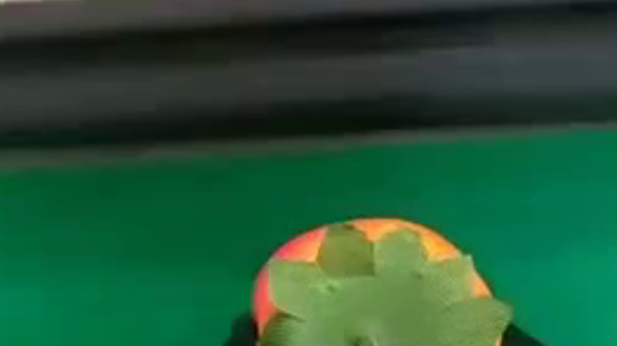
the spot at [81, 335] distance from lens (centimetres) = 12
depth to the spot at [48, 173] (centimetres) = 13
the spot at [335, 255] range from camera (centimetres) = 9
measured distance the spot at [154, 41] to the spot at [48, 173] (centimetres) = 3
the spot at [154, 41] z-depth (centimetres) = 12
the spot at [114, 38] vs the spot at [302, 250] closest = spot at [302, 250]
